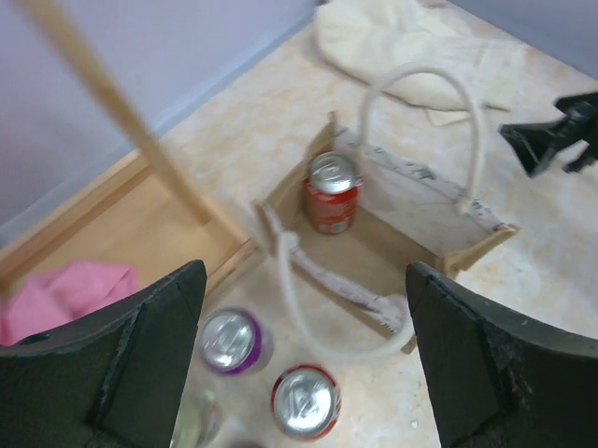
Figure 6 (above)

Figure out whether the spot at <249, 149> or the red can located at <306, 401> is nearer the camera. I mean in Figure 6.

the red can located at <306, 401>

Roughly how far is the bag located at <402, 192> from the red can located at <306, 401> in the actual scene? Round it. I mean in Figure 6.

approximately 0.24 m

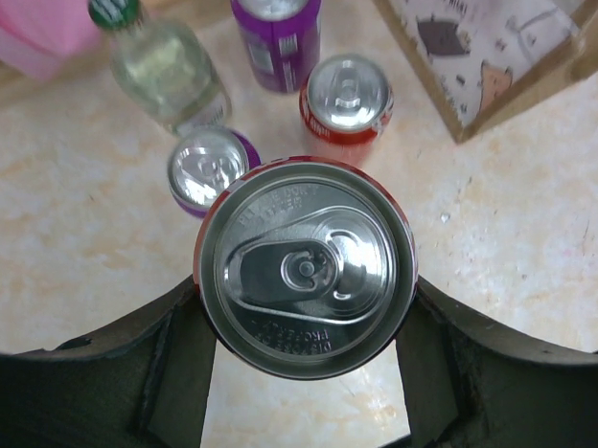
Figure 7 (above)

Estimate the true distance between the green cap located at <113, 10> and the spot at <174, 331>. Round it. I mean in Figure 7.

approximately 0.19 m

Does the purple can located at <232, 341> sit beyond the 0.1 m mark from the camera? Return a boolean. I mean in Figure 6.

true

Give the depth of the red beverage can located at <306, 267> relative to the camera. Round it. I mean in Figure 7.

approximately 0.10 m

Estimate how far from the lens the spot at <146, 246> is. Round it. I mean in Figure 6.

approximately 0.50 m

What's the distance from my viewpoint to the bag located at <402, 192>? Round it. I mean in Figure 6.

approximately 0.41 m

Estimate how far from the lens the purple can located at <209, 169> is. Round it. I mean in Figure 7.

approximately 0.24 m

